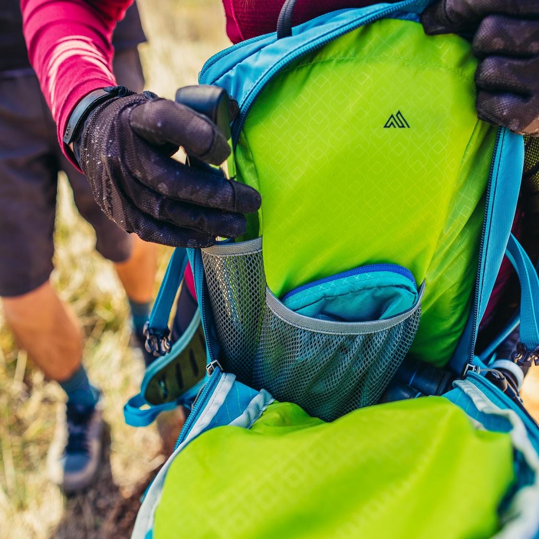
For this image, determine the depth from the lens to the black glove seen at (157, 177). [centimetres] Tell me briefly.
Maybe 59.2 centimeters.
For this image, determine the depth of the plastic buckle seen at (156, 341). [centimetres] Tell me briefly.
Maybe 77.4 centimeters.
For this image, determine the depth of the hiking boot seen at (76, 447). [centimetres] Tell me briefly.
Maybe 114.2 centimeters.
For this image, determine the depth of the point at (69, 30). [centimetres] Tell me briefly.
Maybe 77.2 centimeters.
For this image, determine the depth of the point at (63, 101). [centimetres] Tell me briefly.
Maybe 69.3 centimeters.
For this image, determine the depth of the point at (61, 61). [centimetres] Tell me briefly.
Maybe 73.7 centimeters.
